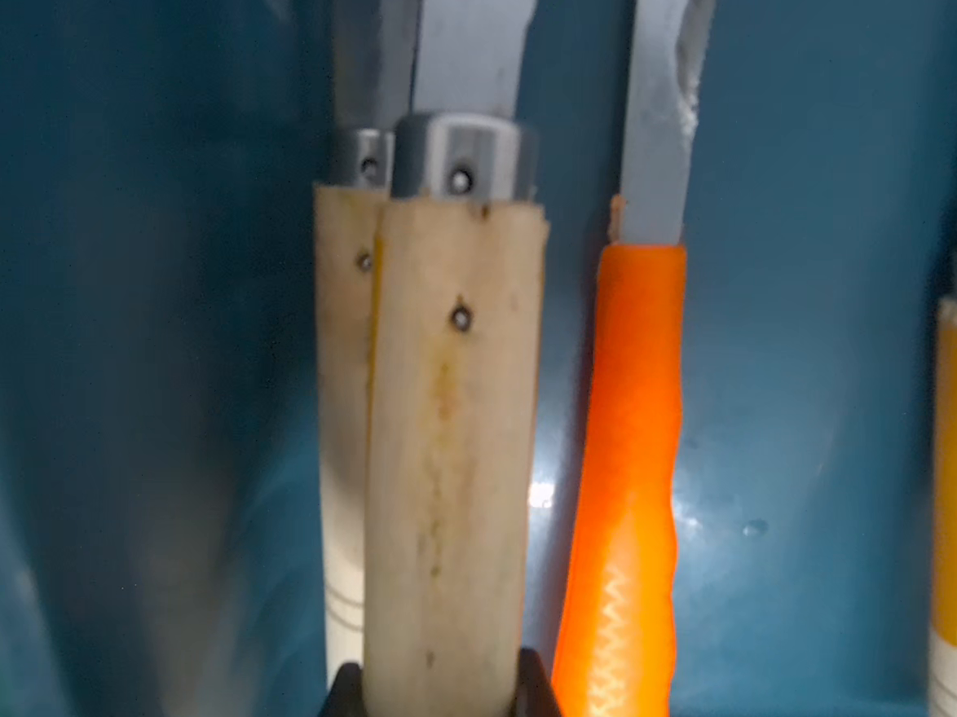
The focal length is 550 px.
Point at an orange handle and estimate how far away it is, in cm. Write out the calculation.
Pixel: (614, 665)
Endpoints: (571, 558), (675, 562)
Size in pixels = sqrt((675 - 571)**2 + (562 - 558)**2) = 104 px
Real size ~ 2.1 cm
Distance from the camera = focal length * real size / size in pixels = 550 * 2.1 / 104 = 11.1 cm
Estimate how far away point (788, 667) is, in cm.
14.2
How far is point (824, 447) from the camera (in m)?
0.120
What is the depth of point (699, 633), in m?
0.140
